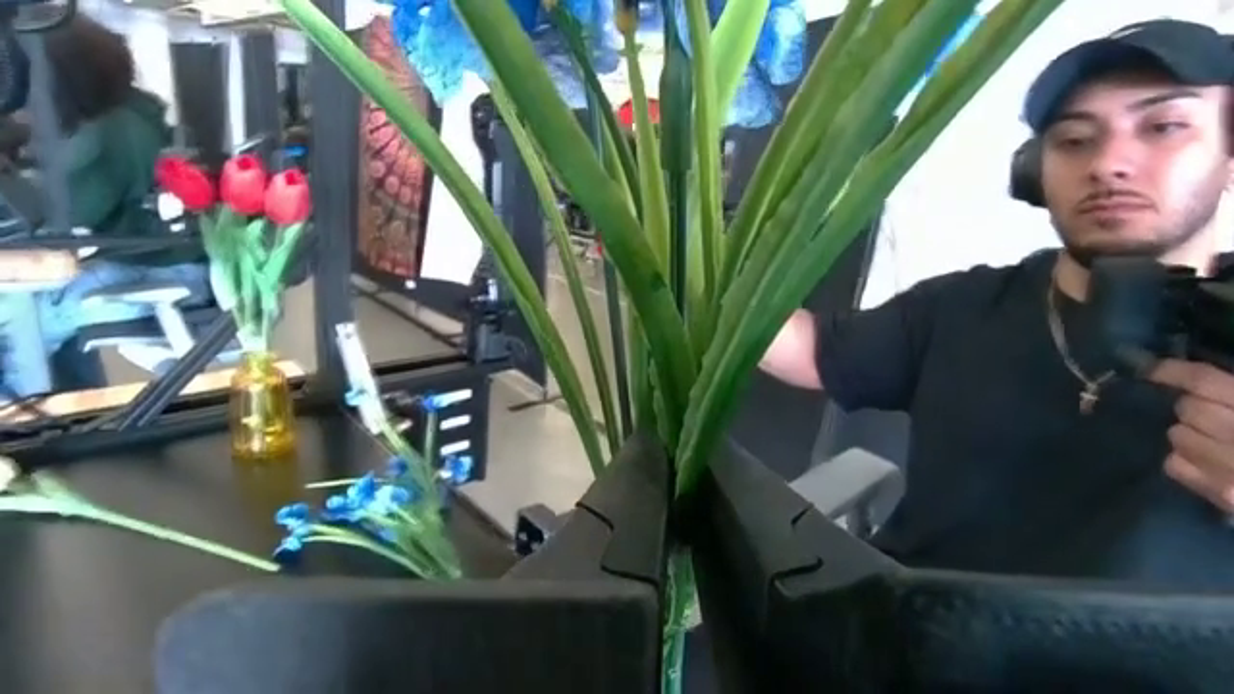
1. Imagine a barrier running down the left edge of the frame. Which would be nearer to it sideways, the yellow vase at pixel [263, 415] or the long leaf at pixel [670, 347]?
The yellow vase
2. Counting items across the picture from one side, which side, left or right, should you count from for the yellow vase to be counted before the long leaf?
Left
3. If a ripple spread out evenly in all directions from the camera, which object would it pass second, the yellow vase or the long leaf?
The yellow vase
